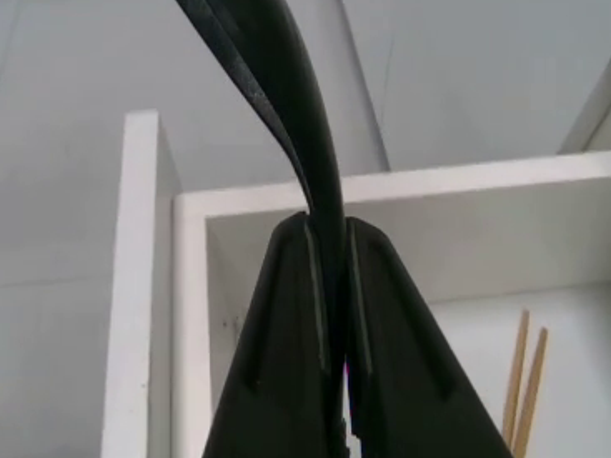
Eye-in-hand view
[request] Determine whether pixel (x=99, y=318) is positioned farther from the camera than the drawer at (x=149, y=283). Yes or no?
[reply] yes
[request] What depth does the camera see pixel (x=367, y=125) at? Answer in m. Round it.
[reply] around 1.00m
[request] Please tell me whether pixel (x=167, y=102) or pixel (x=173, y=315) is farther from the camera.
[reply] pixel (x=167, y=102)
